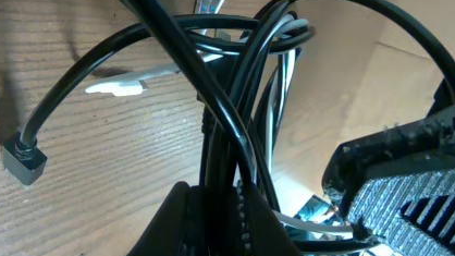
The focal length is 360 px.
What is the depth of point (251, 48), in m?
0.099
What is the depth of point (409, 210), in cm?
9.2
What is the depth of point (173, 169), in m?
0.261
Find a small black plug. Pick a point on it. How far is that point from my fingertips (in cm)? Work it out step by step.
Where the fingertips would meet: at (212, 202), depth: about 9.5 cm
Small black plug: at (23, 162), depth: about 14.2 cm
Ahead = object depth - fingertip depth = 14.2 - 9.5 = 4.7 cm
Right of the fingertips: about -7.7 cm
Down from the fingertips: about 0.1 cm
Total distance = sqrt(ahead^2 + right^2 + down^2) = sqrt(4.7^2 + (-7.7)^2 + 0.1^2) = 9.0 cm
